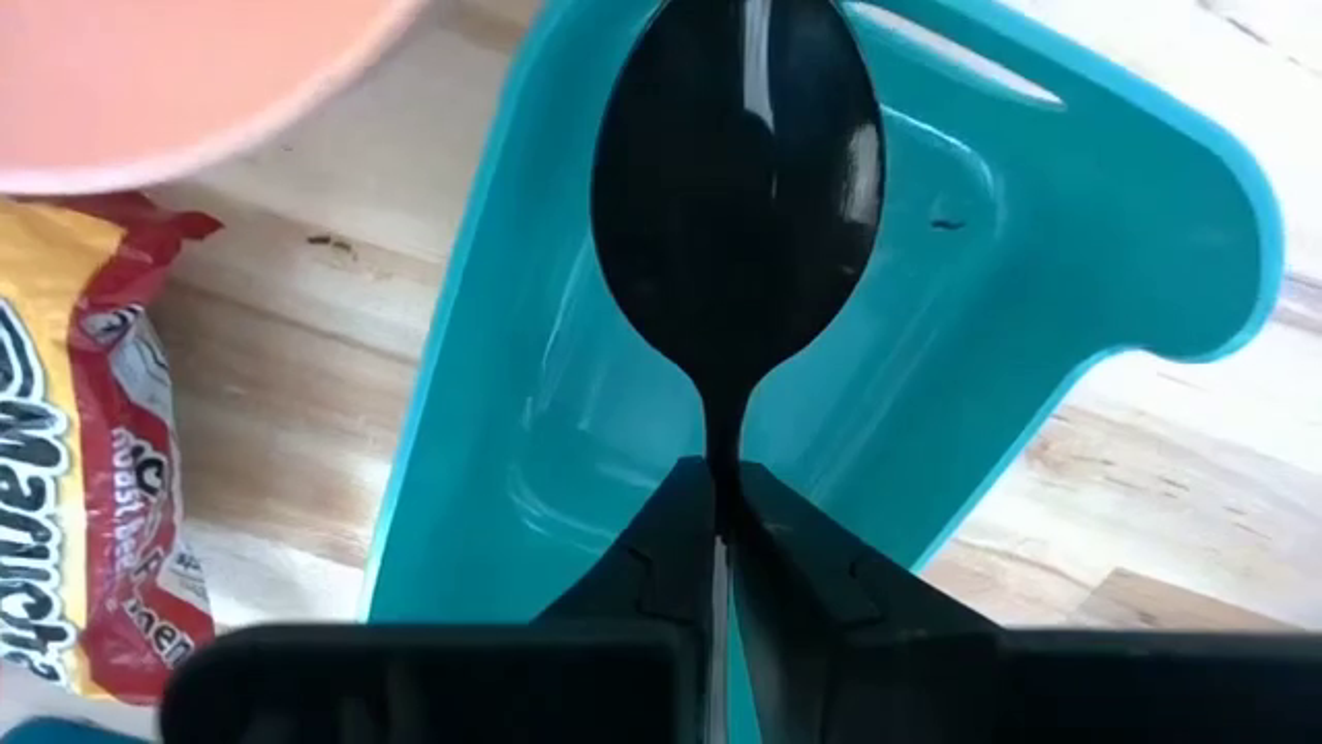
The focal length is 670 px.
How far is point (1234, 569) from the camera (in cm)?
18.0
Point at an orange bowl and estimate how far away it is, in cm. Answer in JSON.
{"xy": [149, 83], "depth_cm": 8.0}
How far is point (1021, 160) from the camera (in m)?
0.125
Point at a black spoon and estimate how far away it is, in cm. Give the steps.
Position in the image: (740, 147)
Endpoints: (602, 262), (866, 262)
Apparent size = 866 - 602 = 264 px
Actual size ~ 3.8 cm
Distance = focal length * actual size / apparent size = 670 * 3.8 / 264 = 9.6 cm
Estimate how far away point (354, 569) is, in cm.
20.5
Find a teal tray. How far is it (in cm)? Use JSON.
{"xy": [1081, 246], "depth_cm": 11.6}
